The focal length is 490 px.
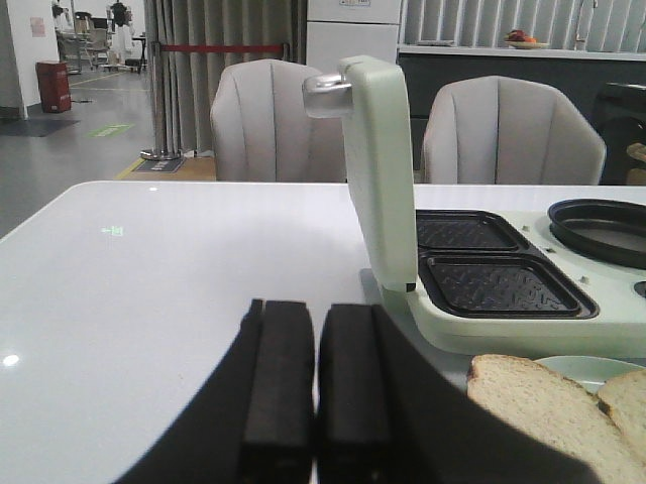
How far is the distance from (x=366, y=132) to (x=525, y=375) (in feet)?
0.695

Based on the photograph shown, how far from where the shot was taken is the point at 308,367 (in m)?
0.090

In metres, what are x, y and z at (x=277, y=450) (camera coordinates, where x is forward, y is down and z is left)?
(0.072, 0.034, 0.007)

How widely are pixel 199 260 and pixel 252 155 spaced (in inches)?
44.96

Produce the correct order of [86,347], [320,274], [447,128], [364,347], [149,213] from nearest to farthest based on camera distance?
[364,347] → [86,347] → [320,274] → [149,213] → [447,128]

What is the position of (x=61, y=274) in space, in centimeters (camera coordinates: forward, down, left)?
(55.2, 6.1, 29.1)

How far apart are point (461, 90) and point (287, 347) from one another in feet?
4.582

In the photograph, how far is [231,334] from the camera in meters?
0.454

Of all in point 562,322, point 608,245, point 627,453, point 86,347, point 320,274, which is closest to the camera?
point 627,453

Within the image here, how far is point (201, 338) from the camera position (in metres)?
0.447

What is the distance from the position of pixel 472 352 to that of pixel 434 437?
35.5 cm

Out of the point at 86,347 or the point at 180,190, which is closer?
the point at 86,347

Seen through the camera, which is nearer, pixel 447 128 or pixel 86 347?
pixel 86 347

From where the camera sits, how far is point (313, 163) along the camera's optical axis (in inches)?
69.07

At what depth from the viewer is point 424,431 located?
0.071 m

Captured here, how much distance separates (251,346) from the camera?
94 mm

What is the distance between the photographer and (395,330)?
10.1 cm

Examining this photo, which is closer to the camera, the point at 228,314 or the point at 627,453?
the point at 627,453

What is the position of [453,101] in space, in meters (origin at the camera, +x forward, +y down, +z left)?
(1.363, -0.325, -0.356)

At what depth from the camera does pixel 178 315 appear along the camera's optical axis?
481 millimetres

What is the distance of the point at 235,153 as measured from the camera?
64.13 inches

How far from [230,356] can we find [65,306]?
1.532 ft

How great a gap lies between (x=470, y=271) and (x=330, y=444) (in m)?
0.420
